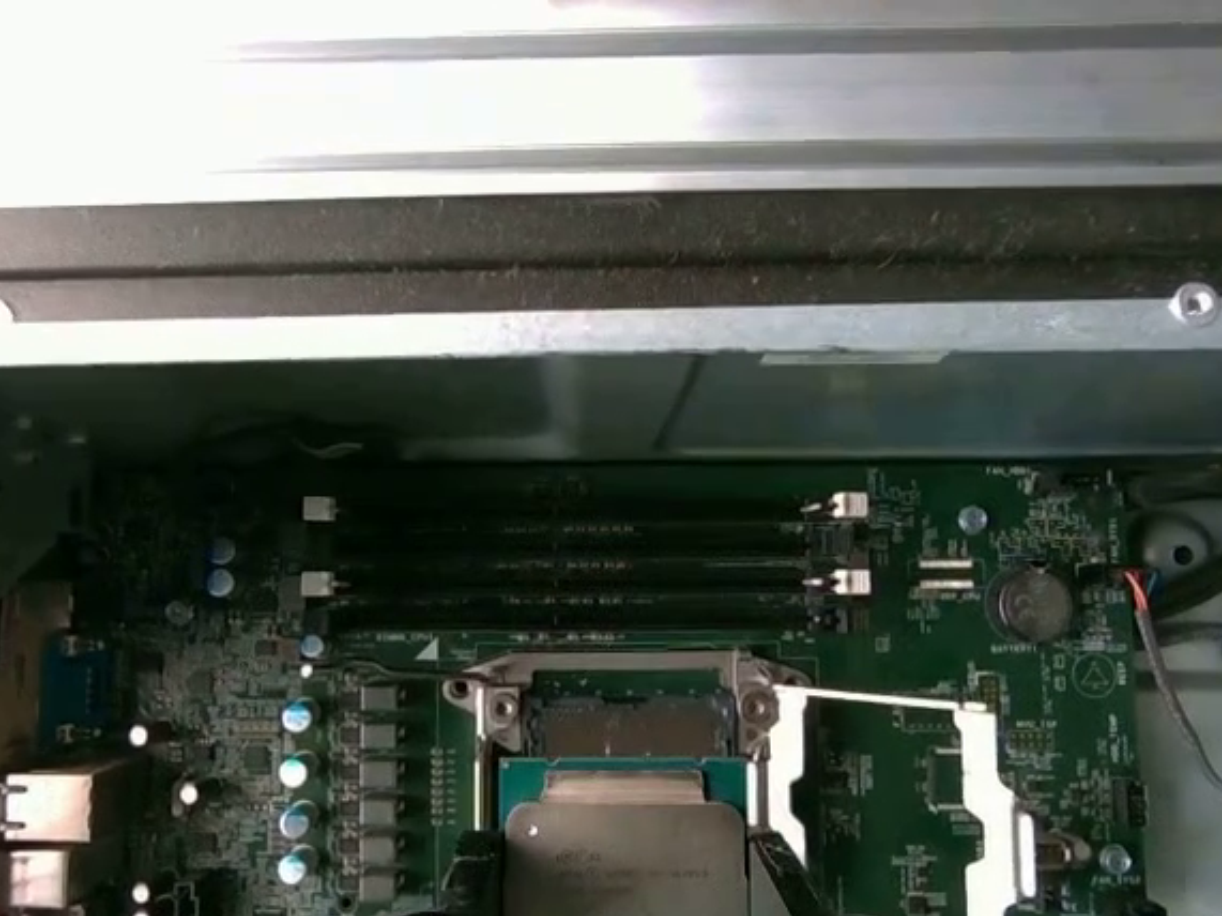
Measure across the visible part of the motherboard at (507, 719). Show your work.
Real span ≈ 30.4 cm
Opposite edges: (45, 718), (1132, 722)
Span in pixels = √((1132 - 45)² + (722 - 718)²) = 1087 px
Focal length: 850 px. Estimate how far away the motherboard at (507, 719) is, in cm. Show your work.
Depth = focal length × real span / span in pixels = 850 × 30.4 / 1087 = 23.8 cm
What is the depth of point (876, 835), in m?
0.235
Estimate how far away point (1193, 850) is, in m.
0.246
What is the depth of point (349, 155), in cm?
27.4
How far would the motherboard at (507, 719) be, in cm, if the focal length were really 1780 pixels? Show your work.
Depth = focal length × real span / span in pixels = 1780 × 30.4 / 1087 = 49.8 cm
